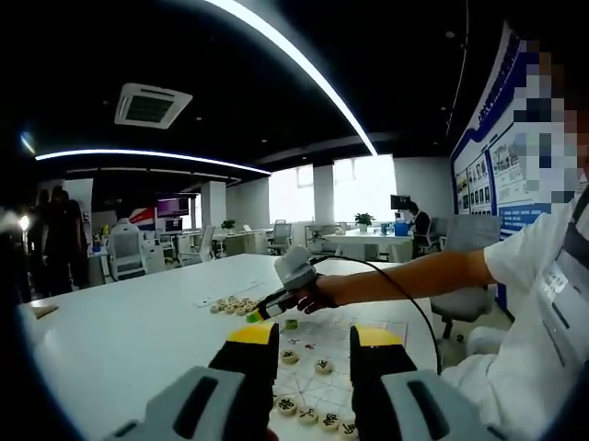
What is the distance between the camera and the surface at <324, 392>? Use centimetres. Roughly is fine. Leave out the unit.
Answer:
21
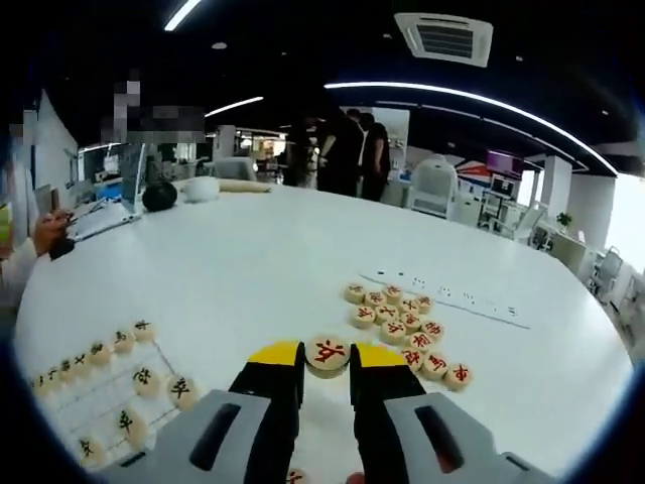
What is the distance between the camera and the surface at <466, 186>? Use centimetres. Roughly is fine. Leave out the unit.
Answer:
413
